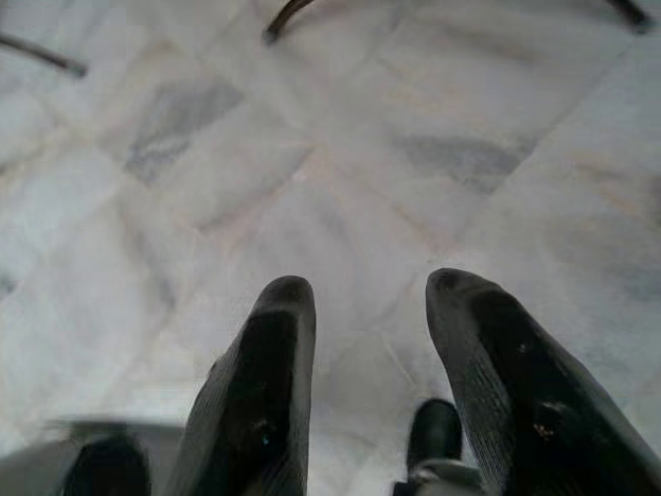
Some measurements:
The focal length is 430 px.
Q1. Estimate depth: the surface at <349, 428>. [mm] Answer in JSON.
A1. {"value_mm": 632}

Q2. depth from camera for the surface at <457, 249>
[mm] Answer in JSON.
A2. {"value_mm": 663}

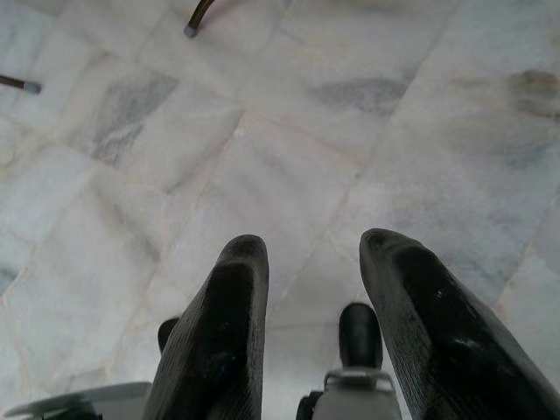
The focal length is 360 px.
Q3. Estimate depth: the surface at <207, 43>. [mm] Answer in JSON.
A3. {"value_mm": 838}

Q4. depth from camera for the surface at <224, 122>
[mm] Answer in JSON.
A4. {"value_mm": 774}

